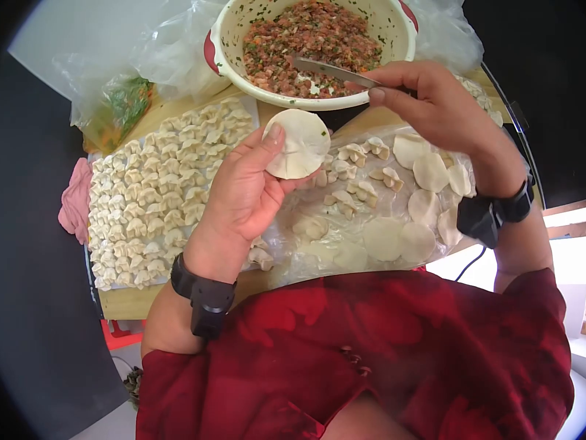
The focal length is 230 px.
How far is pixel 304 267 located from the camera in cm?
29.3

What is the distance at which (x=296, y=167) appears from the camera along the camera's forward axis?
231 mm

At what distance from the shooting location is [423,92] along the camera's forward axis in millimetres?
138

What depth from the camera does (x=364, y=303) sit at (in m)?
0.21

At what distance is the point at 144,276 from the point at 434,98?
46.3cm

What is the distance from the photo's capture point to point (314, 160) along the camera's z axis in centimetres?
22.7

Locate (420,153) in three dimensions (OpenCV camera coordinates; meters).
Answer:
(0.213, -0.114, 0.325)

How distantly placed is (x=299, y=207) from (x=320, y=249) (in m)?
0.07

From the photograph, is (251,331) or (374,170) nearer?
(251,331)

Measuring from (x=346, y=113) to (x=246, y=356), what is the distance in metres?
0.38

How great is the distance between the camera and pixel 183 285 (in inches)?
7.92

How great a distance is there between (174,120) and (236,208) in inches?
11.73

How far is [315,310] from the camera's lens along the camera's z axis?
0.21 metres

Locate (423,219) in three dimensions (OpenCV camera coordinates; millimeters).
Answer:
(207, 0, 317)

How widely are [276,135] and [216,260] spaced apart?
0.442ft

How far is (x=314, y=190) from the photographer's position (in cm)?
34.7

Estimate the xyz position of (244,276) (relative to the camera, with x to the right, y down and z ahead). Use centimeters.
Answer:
(-7.8, 9.0, 34.8)

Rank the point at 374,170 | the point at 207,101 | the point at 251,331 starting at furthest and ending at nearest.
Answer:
1. the point at 207,101
2. the point at 374,170
3. the point at 251,331

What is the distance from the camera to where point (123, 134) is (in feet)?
1.30

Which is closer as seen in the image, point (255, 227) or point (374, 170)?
point (255, 227)

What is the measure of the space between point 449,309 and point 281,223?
25.7 centimetres

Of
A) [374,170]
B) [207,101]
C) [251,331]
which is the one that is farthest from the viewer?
[207,101]
